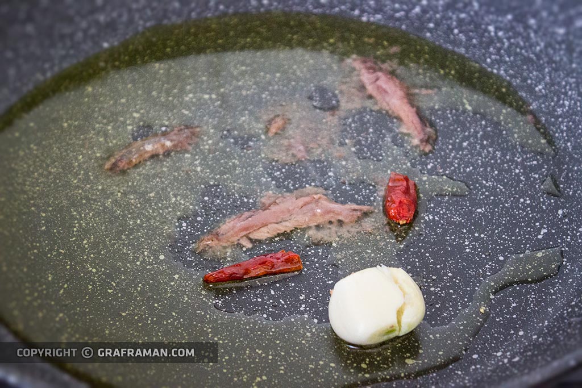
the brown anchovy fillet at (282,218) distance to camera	0.236 m
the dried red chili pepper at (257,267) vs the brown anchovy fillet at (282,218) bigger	The brown anchovy fillet
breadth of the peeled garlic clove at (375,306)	0.017 m
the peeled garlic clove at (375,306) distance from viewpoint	0.207 m
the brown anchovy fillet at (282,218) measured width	0.010 m
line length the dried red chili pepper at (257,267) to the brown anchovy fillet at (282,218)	0.018 m
